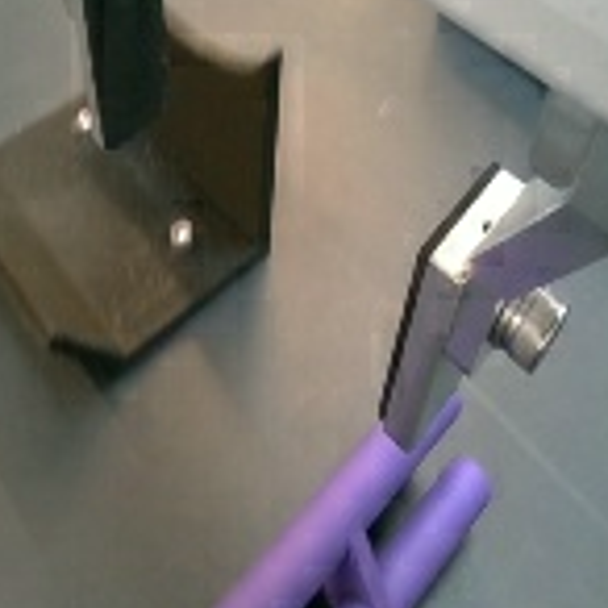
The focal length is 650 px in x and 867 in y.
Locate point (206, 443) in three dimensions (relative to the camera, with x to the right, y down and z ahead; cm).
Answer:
(-3.7, 3.9, 23.8)

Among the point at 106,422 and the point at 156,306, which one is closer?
the point at 106,422

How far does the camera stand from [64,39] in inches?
14.13

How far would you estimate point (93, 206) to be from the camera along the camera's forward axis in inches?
11.20

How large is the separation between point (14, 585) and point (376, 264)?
17.7 cm

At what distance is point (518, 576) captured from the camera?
225 mm

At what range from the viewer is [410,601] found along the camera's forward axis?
0.644 feet

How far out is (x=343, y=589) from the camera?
0.19 meters

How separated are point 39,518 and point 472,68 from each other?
287 millimetres

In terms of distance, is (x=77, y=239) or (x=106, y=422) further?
(x=77, y=239)

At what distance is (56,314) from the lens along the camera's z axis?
22.2 centimetres

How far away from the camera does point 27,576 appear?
20.4 cm

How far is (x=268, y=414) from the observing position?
0.811 ft

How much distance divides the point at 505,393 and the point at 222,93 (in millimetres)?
142

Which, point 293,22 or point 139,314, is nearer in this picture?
point 139,314

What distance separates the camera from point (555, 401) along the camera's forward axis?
265 mm

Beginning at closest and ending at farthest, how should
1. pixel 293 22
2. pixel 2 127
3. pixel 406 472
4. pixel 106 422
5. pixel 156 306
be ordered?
pixel 406 472 < pixel 106 422 < pixel 156 306 < pixel 2 127 < pixel 293 22

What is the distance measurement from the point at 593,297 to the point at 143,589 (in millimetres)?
210

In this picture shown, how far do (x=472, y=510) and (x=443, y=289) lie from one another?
117mm

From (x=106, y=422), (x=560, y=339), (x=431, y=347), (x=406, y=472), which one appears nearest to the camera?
(x=431, y=347)

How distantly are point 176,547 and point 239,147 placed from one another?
12.0 centimetres

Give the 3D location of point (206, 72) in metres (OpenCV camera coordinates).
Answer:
(-0.039, -0.069, 0.261)

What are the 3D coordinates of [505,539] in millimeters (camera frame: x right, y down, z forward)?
(70, 62, 232)
